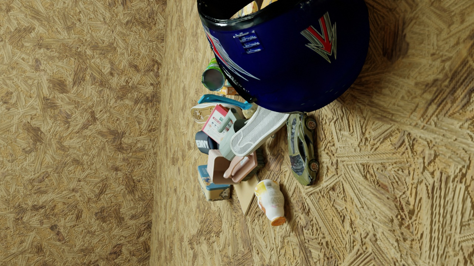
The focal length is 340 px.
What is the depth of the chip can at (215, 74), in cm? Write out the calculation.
Opposite edges: (209, 63), (221, 89)
True span parallel to the image plane ≈ 9.0 cm
Span in pixels = √((221 − 209)² + (89 − 63)²) = 29 px
Depth = focal length × true span / span in pixels = 340 × 9.0 / 29 = 105.5 cm
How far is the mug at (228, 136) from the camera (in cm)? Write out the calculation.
Opposite edges: (236, 110), (221, 154)
True span parallel to the image plane ≈ 13.4 cm
Span in pixels = √((236 − 221)² + (154 − 110)²) = 46 px
Depth = focal length × true span / span in pixels = 340 × 13.4 / 46 = 99.0 cm
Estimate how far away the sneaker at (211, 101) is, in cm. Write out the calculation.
Opposite edges: (194, 120), (249, 103)
True span parallel to the image plane ≈ 19.4 cm
Span in pixels = √((249 − 194)² + (120 − 103)²) = 58 px
Depth = focal length × true span / span in pixels = 340 × 19.4 / 58 = 113.7 cm
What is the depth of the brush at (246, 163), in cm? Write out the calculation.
Opposite edges: (232, 181), (263, 152)
True span parallel to the image plane ≈ 11.7 cm
Span in pixels = √((263 − 232)² + (181 − 152)²) = 42 px
Depth = focal length × true span / span in pixels = 340 × 11.7 / 42 = 94.7 cm
